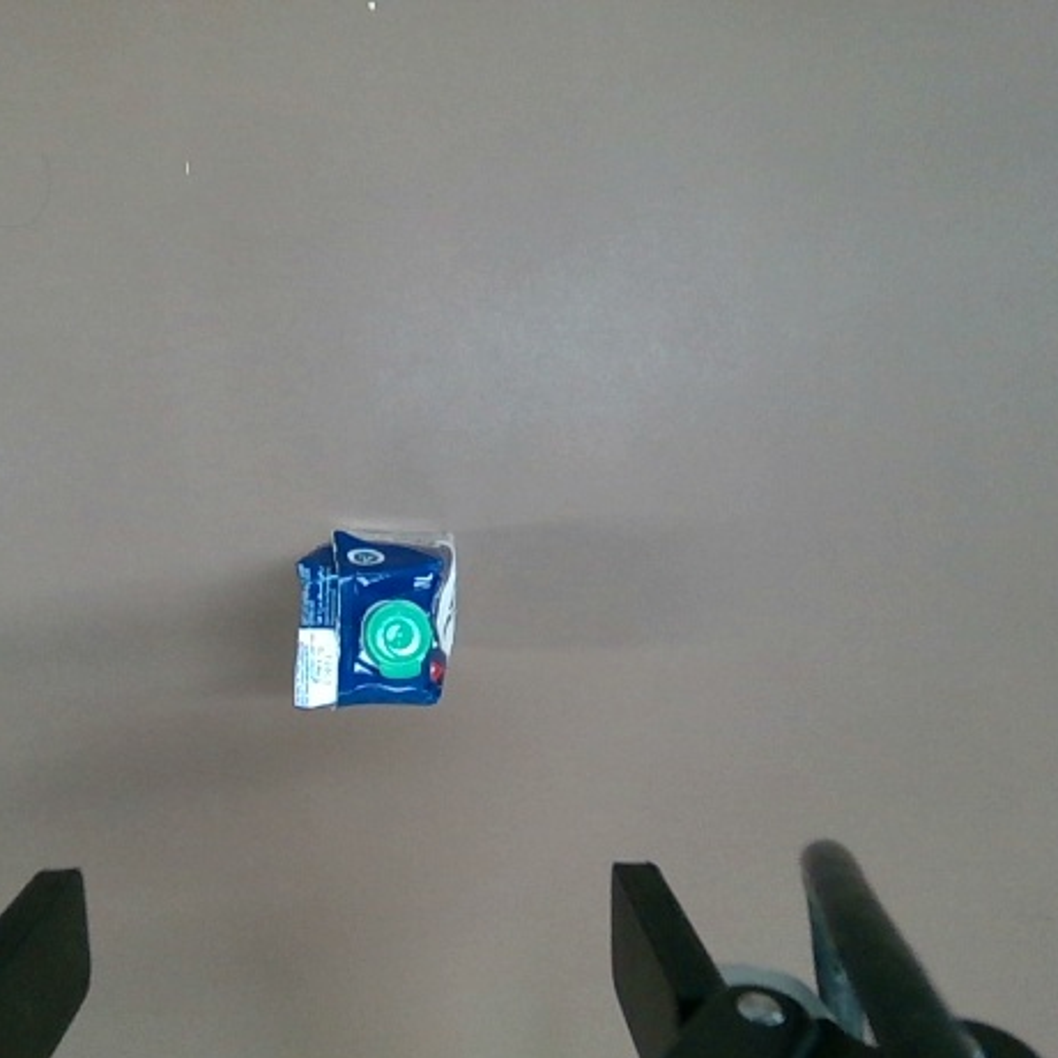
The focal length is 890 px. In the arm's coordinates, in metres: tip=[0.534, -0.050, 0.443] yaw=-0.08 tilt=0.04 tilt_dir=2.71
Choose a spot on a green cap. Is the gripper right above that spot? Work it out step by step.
Green cap: pixel (394, 626)
Where the gripper would land: (401, 633)
Gap right in the image ≈ -0.003 m
Gap up in the image ≈ 0.003 m
Image right, in the arm's axes = (cos(yaw), sin(yaw)) = (cos(-0.08), sin(-0.08)) = (0.997, -0.080)
Image up, in the arm's axes = (-sin(yaw), cos(yaw)) = (0.080, 0.997)
Move = gap right · image right + gap up · image up = -0.003 · (0.997, -0.080) + 0.003 · (0.080, 0.997) = (-0.003, 0.003) m
New position = tip + move = (0.534, -0.050) + (-0.003, 0.003) = (0.531, -0.047) m
Distance to move = √((-0.003)² + 0.003²) = 0.004 m
Lined up (within 0.02 m)? 0.004 < 0.02, so yes
